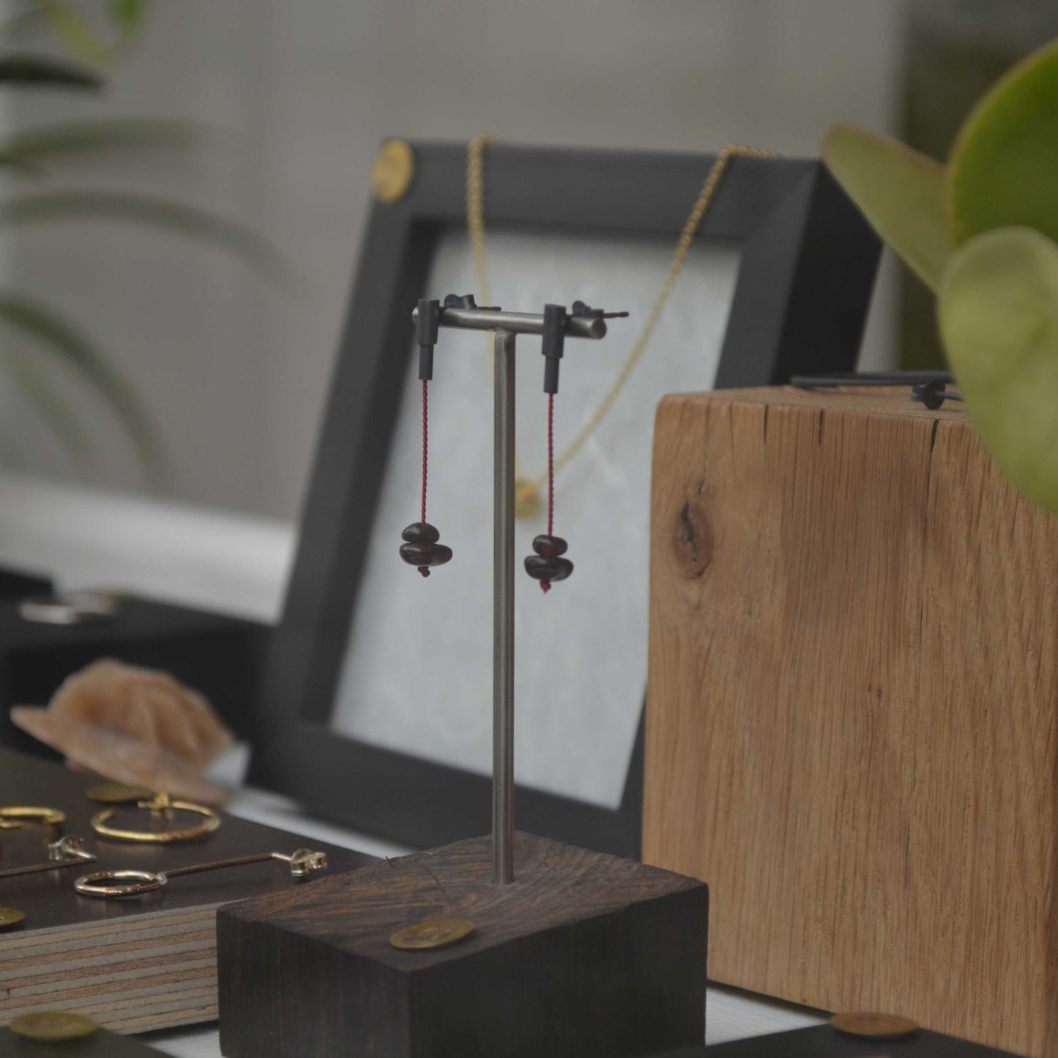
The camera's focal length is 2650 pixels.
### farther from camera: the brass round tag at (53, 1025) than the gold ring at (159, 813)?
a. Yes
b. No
b

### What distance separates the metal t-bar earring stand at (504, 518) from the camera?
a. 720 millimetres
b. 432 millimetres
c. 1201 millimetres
b

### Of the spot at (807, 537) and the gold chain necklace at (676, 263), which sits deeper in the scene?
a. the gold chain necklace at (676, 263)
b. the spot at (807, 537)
a

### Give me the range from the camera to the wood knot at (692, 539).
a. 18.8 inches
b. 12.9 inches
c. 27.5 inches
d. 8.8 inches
a

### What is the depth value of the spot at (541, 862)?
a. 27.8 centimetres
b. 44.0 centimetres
b

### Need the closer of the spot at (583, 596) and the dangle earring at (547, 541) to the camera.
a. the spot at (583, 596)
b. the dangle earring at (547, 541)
b

